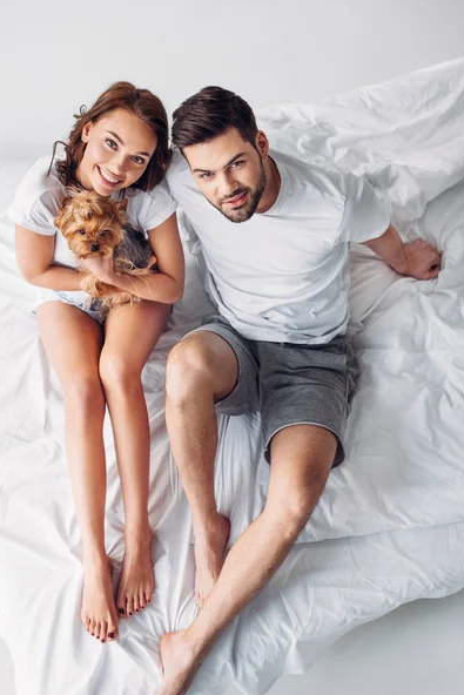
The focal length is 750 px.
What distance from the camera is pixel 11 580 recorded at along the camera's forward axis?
5.82ft

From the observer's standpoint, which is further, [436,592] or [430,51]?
[430,51]

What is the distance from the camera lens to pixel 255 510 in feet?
6.19

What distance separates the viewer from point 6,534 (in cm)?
184

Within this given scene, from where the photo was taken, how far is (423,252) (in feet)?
7.38

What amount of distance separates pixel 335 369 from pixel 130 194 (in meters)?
0.70

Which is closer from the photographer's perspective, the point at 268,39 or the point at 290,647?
the point at 290,647

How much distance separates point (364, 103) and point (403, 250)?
0.70 m

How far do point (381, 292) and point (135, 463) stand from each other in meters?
0.91

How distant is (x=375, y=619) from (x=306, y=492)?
0.49 metres

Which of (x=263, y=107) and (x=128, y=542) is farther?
(x=263, y=107)

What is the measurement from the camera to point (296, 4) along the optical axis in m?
3.37

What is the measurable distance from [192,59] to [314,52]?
538mm

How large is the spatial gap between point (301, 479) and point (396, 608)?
0.55 m

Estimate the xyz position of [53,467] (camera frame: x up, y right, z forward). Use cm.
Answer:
(-31, -47, 196)

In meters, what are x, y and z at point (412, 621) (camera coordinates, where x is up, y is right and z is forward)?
(-0.73, 0.48, 1.99)

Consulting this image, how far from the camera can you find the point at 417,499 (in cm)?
189

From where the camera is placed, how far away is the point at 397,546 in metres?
1.87

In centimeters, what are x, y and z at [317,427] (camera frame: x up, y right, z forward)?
(-20, 21, 183)

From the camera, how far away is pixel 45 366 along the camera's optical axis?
2.15m

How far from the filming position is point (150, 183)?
1888 mm
